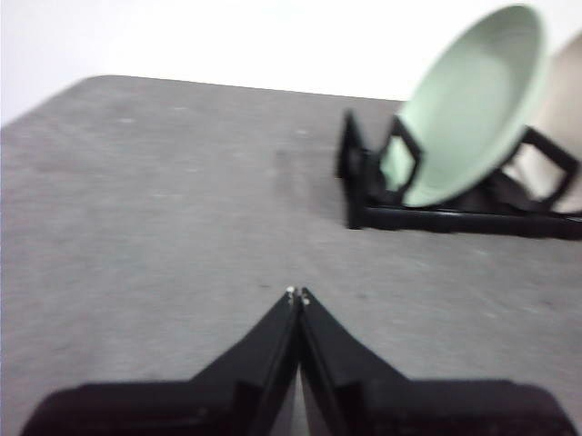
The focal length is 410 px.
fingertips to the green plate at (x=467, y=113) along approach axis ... 29.7 cm
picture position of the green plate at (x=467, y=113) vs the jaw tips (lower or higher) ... higher
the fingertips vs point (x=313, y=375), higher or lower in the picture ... higher
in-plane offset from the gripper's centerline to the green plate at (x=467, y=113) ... right: 16.4 cm; up: 2.7 cm
